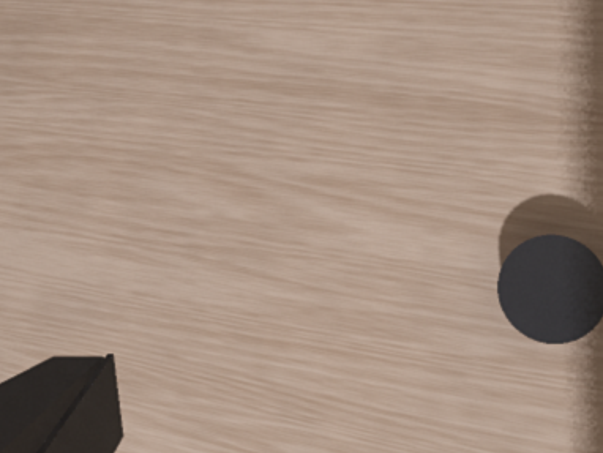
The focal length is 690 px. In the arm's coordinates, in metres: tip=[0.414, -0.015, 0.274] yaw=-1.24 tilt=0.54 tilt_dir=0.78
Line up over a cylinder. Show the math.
Cylinder: pixel (553, 289)
Spot straight below the gripper: (553, 330)
Gap right in the image ≈ 0.001 m
Gap up in the image ≈ 0.018 m
Image right, in the arm's axes = (cos(yaw), sin(yaw)) = (cos(-1.24), sin(-1.24)) = (0.325, -0.946)
Image up, in the arm's axes = (-sin(yaw), cos(yaw)) = (0.946, 0.325)
Move = gap right × image right + gap up × image up = 0.001 × (0.325, -0.946) + 0.018 × (0.946, 0.325) = (0.017, 0.005) m
New position = tip + move = (0.414, -0.015) + (0.017, 0.005) = (0.431, -0.010) m
Distance to move = √(0.017² + 0.005²) = 0.018 m
Lined up before the move (within 0.02 m)? 0.018 < 0.02, so yes
